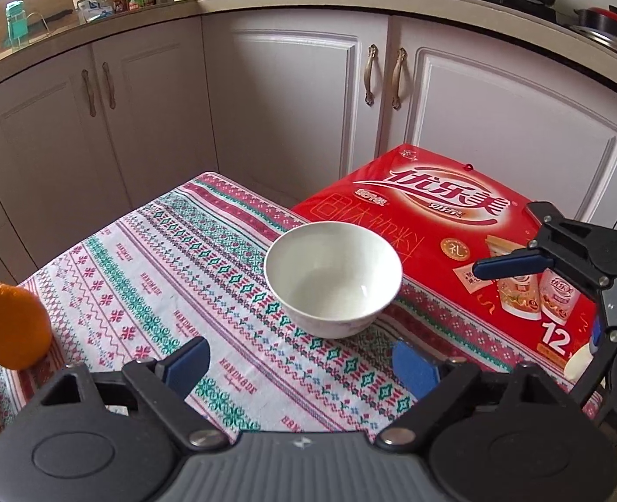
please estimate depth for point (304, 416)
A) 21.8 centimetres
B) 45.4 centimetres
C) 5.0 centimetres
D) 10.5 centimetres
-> A) 21.8 centimetres
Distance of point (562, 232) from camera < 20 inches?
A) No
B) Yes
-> B) Yes
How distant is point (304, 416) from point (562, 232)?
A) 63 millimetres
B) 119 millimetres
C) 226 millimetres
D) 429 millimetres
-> C) 226 millimetres
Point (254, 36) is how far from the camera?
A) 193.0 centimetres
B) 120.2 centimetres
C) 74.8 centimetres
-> C) 74.8 centimetres
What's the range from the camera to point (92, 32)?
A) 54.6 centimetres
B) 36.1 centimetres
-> A) 54.6 centimetres
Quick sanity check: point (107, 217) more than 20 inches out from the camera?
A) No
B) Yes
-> B) Yes
